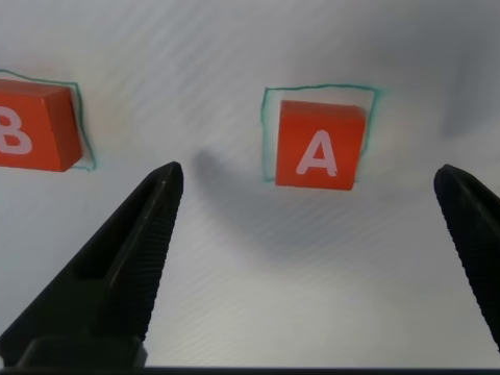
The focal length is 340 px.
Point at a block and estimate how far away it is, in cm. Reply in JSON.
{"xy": [17, 110], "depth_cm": 11.4}
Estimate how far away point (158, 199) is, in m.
0.10
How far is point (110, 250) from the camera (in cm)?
8.6
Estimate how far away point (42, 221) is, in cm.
15.5
